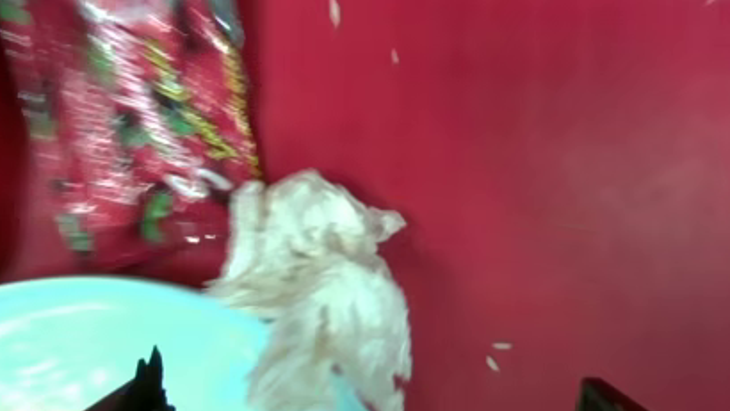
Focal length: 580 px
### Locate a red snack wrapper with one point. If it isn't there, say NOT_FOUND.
[116, 79]

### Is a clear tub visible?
no

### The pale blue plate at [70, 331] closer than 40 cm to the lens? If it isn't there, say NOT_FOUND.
yes

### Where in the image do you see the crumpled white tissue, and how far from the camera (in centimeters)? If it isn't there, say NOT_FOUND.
[319, 301], 15.8 cm

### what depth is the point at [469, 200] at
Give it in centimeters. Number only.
20.1

